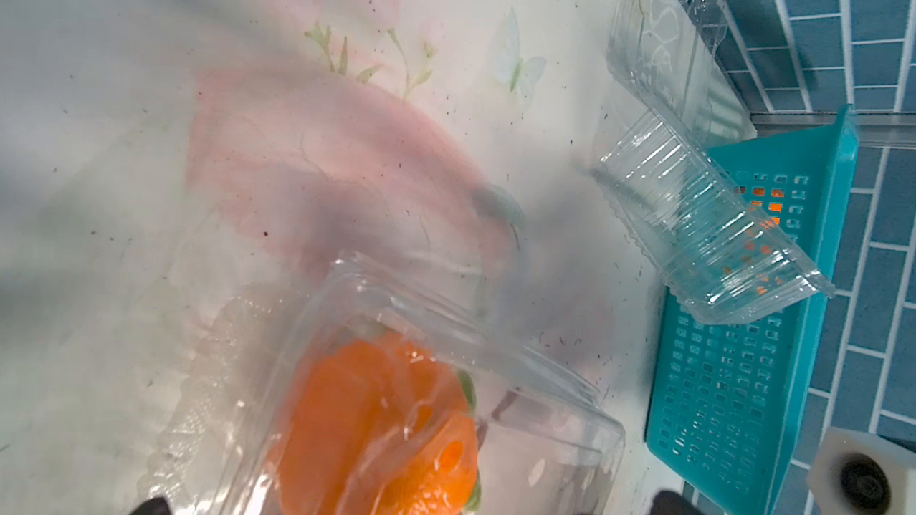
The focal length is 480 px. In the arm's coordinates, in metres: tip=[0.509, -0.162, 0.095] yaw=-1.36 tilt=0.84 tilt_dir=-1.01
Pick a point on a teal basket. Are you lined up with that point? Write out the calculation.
Teal basket: at (730, 392)
Going straight down, the gripper lands at: (225, 364)
Gap right in the picture: about 0.402 m
Gap up in the picture: about -0.148 m
Picture right, in the arm's axes = (cos(yaw), sin(yaw)) = (cos(-1.36), sin(-1.36)) = (0.209, -0.978)
Picture up, in the arm's axes = (-sin(yaw), cos(yaw)) = (0.978, 0.209)
Move = gap right * picture right + gap up * picture up = 0.402 * (0.209, -0.978) + (-0.148) * (0.978, 0.209) = (-0.061, -0.424) m
New position = tip + move = (0.509, -0.162) + (-0.061, -0.424) = (0.448, -0.586) m
Length of the move = sqrt((-0.061)^2 + (-0.424)^2) = 0.428 m
Lined up (within 0.02 m)? 0.428 >= 0.02, so no
